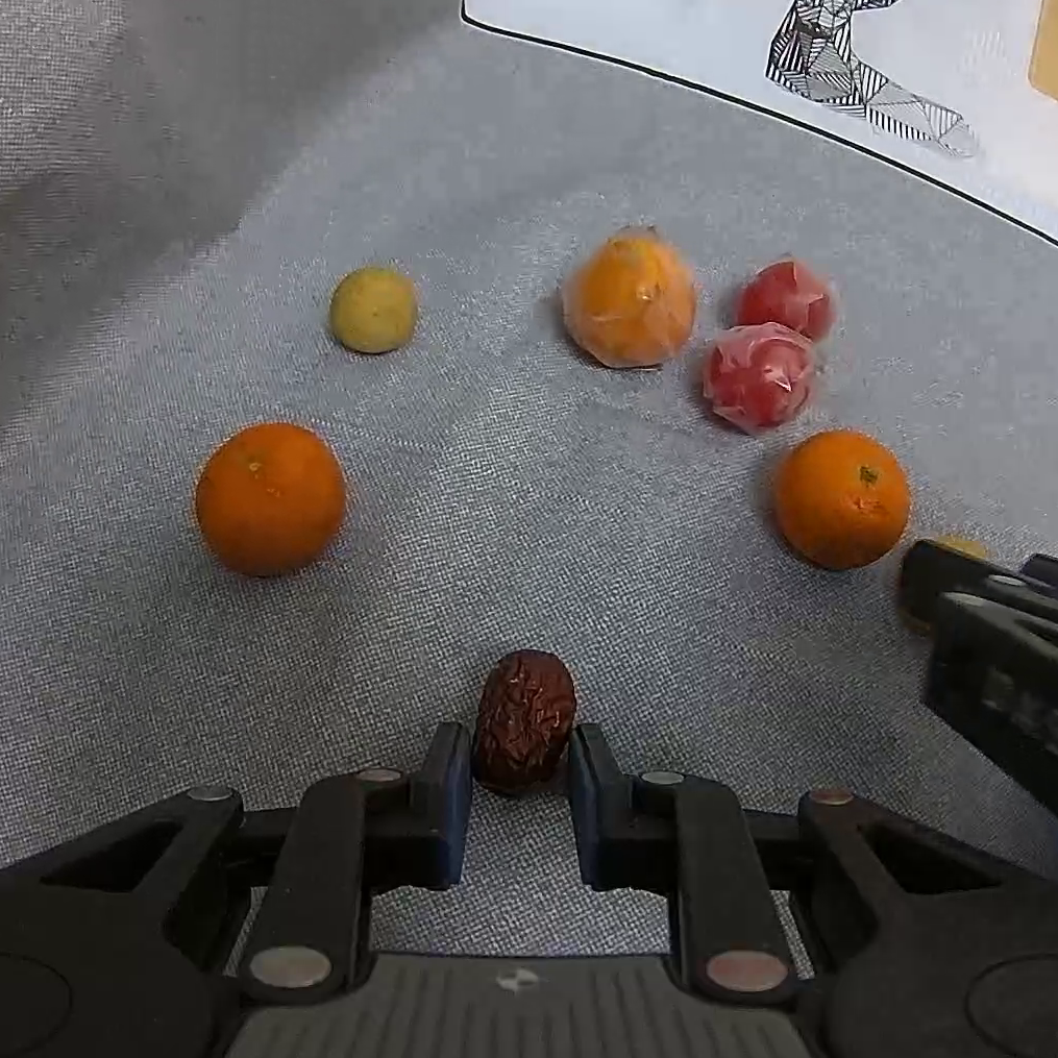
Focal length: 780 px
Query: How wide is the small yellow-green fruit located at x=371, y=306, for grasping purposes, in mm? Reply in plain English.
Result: About 27 mm, judging by the image.
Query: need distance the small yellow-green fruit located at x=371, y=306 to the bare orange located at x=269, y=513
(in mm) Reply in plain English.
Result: approx 76 mm
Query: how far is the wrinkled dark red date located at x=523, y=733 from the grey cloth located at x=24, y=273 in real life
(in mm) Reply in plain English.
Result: It comes to 173 mm.
